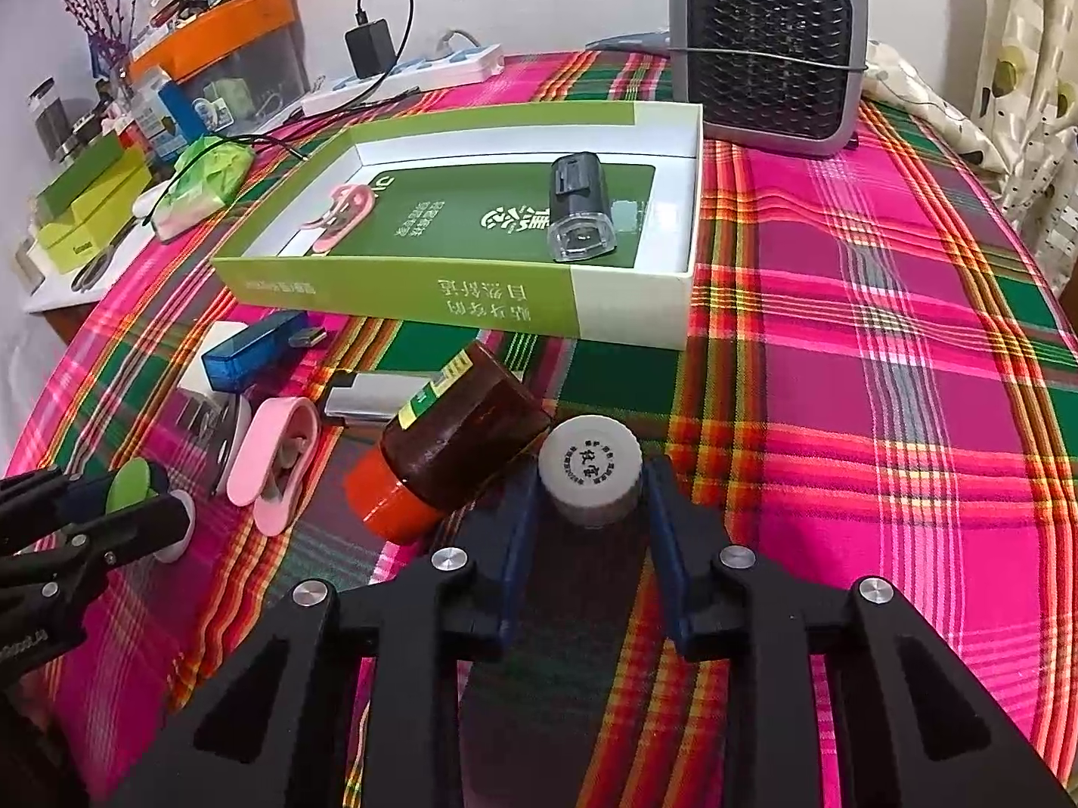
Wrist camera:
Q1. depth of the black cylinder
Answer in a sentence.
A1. In this image, the depth of the black cylinder is roughly 7.2 inches.

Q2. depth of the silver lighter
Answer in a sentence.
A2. In this image, the depth of the silver lighter is roughly 5.8 inches.

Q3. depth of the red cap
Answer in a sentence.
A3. In this image, the depth of the red cap is roughly 4.2 inches.

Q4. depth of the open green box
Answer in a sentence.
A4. In this image, the depth of the open green box is roughly 6.7 inches.

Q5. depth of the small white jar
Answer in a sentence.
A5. In this image, the depth of the small white jar is roughly 4.5 inches.

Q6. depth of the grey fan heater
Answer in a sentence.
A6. In this image, the depth of the grey fan heater is roughly 8.2 inches.

